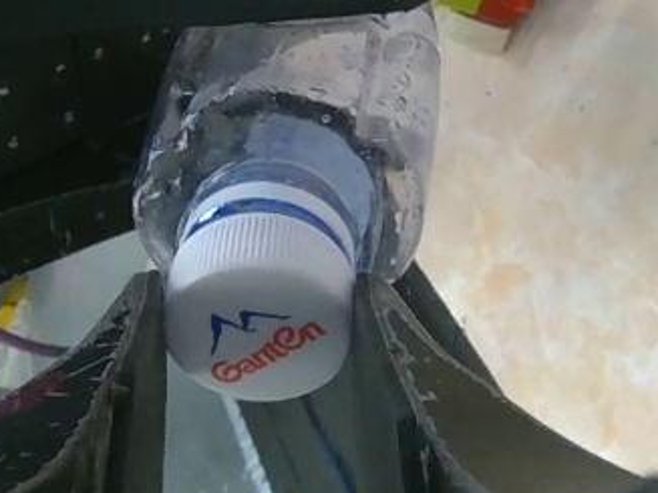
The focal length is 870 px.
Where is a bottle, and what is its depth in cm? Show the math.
Position in the image: (288, 151)
Edge pixels: (135, 204), (423, 204)
Apparent span = 423 - 135 = 288 px
Physical span ≈ 5.4 cm
Depth = focal length · physical span / apparent span = 870 · 5.4 / 288 = 16.3 cm
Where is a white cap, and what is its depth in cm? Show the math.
Position in the image: (264, 262)
Edge pixels: (259, 184), (259, 399)
Apparent span = 399 - 184 = 215 px
Physical span ≈ 3.5 cm
Depth = focal length · physical span / apparent span = 870 · 3.5 / 215 = 14.2 cm
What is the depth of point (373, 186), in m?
0.155
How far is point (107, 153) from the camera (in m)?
0.234
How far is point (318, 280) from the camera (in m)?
0.132
